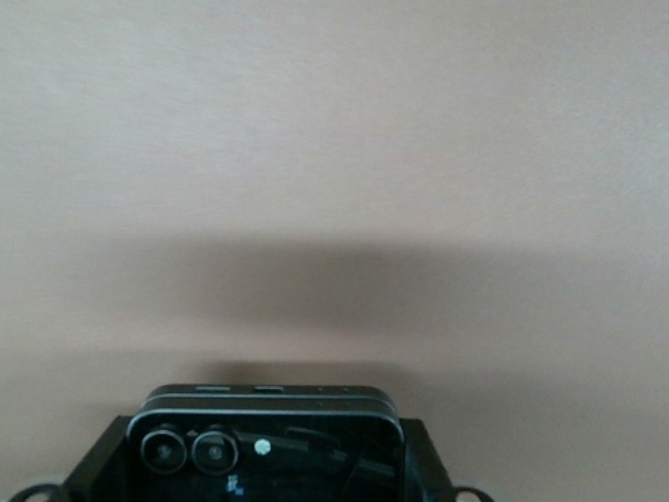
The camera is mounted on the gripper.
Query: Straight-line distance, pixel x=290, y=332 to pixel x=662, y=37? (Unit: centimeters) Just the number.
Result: 16.7
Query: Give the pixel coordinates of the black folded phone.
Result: x=265, y=476
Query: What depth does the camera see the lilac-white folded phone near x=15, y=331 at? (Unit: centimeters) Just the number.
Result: Lilac-white folded phone not visible
